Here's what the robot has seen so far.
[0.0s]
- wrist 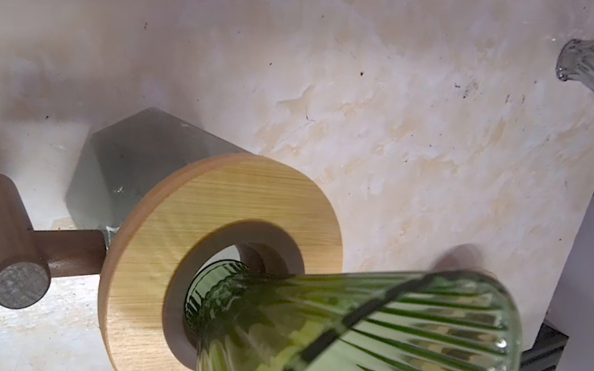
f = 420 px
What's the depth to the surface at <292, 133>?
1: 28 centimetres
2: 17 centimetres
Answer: 1
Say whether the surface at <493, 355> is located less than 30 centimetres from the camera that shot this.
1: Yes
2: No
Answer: 1
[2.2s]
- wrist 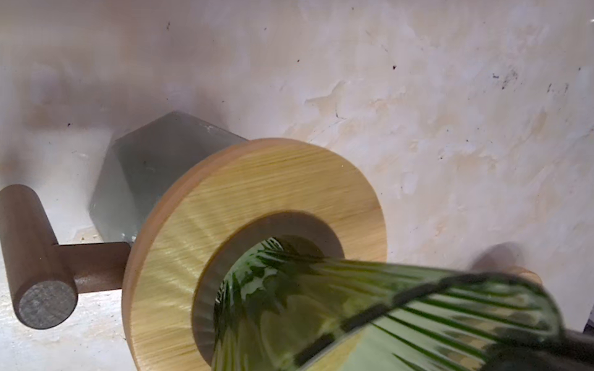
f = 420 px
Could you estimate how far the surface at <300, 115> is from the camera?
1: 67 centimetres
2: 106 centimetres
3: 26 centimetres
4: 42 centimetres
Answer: 3
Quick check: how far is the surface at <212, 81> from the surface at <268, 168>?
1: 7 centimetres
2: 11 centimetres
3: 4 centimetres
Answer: 2
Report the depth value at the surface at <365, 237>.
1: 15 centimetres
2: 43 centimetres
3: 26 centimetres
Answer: 1
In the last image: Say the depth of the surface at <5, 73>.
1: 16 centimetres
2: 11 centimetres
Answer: 1
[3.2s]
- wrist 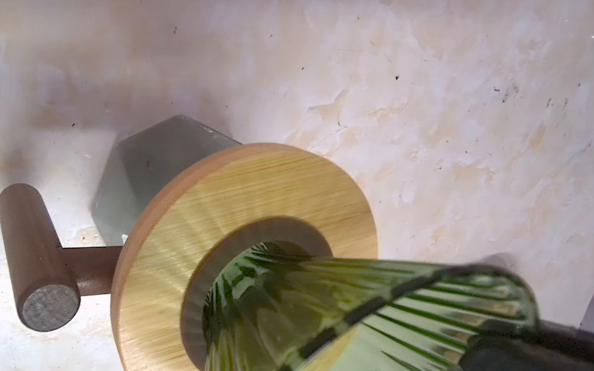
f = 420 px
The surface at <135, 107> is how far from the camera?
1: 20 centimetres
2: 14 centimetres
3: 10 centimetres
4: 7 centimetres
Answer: 1
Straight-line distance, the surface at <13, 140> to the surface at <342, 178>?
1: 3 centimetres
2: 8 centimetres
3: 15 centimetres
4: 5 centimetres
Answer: 3
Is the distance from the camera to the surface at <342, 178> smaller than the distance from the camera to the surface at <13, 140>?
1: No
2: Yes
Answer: 2
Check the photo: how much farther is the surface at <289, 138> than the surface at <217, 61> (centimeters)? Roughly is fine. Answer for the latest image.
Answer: 4 centimetres.
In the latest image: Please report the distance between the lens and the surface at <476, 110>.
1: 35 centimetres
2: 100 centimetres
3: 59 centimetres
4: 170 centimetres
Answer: 1
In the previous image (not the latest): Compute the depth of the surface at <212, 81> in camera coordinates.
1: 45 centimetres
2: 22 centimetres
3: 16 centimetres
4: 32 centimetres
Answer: 2
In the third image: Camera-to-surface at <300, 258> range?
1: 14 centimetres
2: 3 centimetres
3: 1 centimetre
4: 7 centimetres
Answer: 1
